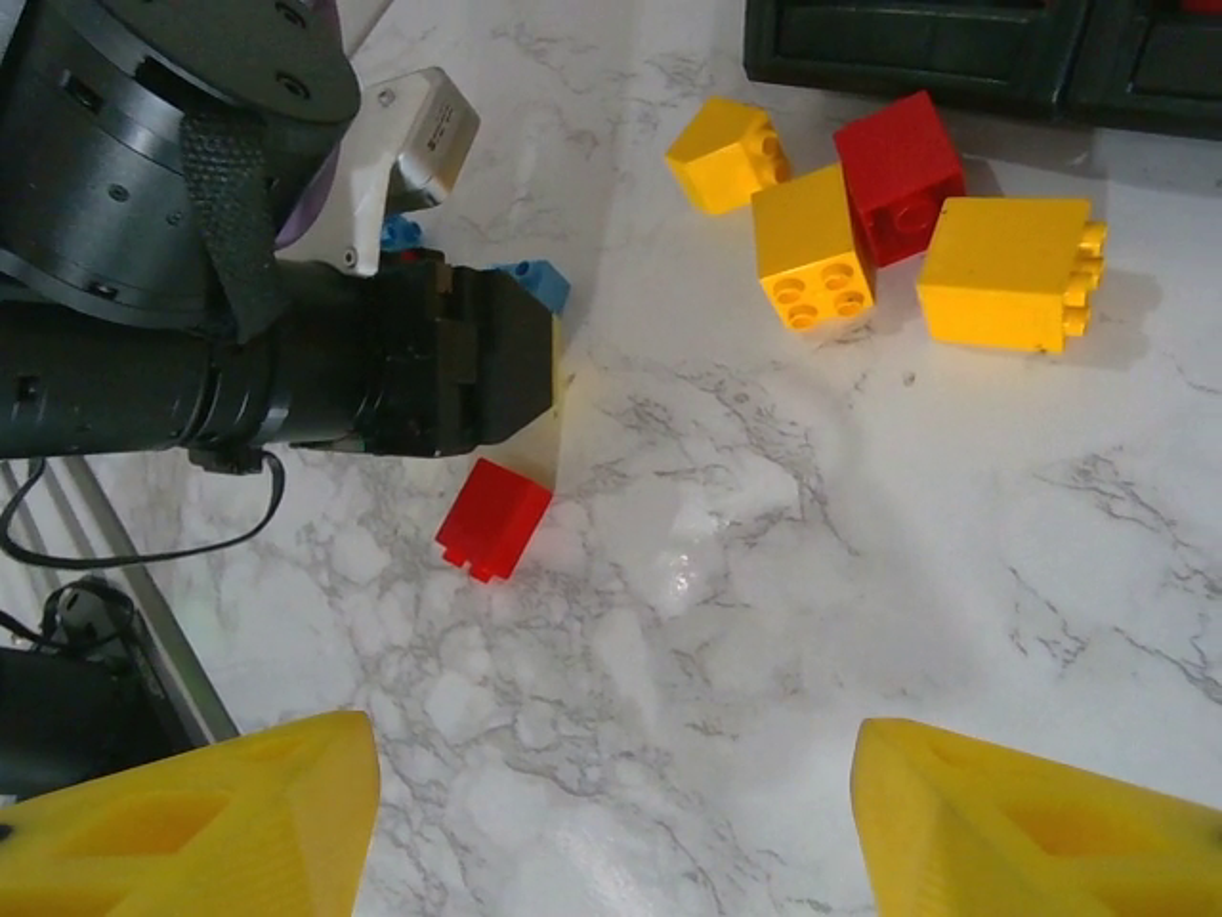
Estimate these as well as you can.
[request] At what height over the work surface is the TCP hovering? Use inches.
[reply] About 5.6 in.
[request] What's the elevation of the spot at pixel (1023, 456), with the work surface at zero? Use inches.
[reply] About 0.0 in.
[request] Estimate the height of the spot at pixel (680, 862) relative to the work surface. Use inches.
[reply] About 0.0 in.
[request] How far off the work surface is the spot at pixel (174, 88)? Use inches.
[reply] About 7.4 in.
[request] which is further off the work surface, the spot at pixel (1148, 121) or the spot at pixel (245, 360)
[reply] The spot at pixel (245, 360).
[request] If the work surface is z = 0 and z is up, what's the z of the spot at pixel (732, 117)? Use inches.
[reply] About 1.2 in.
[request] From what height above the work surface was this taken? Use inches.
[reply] About 9.0 in.
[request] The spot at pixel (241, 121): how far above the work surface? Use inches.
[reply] About 7.1 in.
